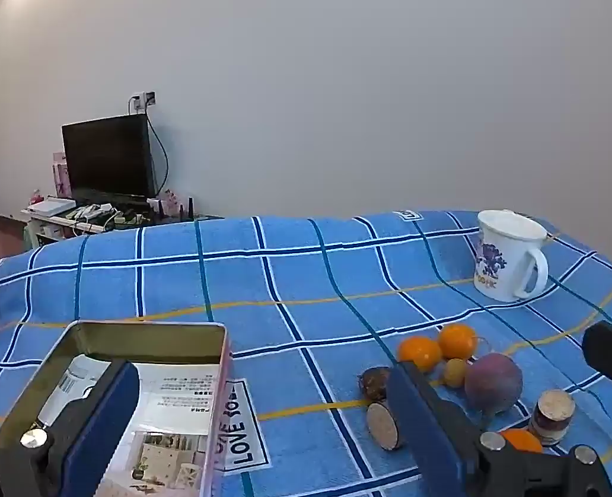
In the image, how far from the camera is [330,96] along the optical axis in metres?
1.38

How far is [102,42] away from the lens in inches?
66.40

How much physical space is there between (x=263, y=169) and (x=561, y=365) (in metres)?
1.47

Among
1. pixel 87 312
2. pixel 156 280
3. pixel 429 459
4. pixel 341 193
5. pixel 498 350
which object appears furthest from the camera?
pixel 341 193

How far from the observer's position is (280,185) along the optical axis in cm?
160.8

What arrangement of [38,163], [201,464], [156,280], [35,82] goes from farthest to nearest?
[38,163] → [35,82] → [156,280] → [201,464]

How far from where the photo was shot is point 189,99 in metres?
1.62

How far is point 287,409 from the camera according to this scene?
26.2cm

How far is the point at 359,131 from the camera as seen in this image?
54.84 inches

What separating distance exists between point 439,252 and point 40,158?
299.7 centimetres

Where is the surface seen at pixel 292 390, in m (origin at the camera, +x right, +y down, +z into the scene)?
(-0.010, 0.115, 0.282)

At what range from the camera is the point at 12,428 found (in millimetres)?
166

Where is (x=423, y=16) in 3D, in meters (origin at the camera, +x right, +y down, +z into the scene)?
(0.470, -0.872, 1.127)

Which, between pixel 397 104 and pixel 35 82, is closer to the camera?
pixel 397 104

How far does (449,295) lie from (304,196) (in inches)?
47.03

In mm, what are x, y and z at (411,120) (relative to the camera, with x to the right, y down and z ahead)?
(414, -489, 1300)

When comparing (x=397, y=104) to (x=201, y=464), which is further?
(x=397, y=104)

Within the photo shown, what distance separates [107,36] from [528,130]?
2.20 metres

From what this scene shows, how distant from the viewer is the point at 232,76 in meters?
1.50

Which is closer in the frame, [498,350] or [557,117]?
[498,350]

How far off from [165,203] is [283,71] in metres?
0.84

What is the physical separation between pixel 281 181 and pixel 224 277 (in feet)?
3.99

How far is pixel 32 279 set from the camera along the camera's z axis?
365 mm
